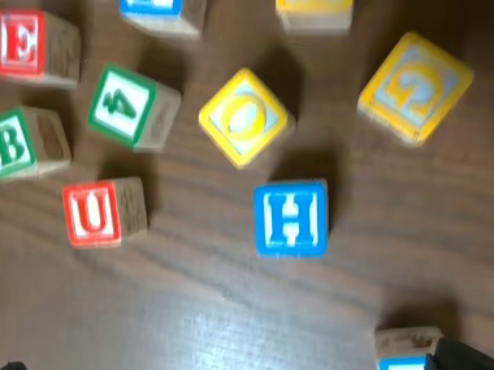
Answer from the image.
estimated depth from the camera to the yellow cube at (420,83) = 15.8cm
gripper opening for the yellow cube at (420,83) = 3.0cm
